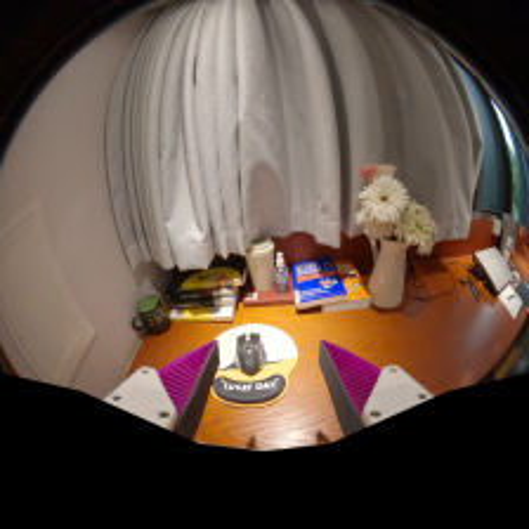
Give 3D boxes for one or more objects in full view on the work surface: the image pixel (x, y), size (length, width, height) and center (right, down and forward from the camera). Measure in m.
- mouse pad: [256, 360], [0.232, 0.200, 0.042], [-0.025, 0.219, 0.445] m

